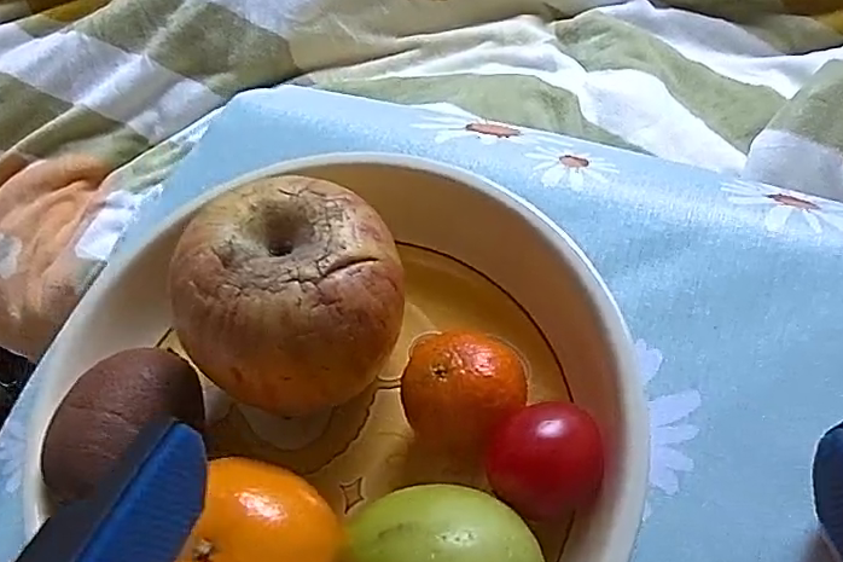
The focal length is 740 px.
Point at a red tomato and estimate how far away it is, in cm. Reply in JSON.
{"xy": [544, 461], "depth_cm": 18.5}
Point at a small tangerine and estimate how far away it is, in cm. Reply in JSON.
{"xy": [461, 388], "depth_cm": 20.0}
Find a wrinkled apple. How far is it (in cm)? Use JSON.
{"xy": [285, 288], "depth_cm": 19.0}
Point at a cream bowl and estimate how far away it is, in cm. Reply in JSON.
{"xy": [599, 290], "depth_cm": 21.0}
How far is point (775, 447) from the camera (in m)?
0.211
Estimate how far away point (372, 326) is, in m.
0.199
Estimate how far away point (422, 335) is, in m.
0.244
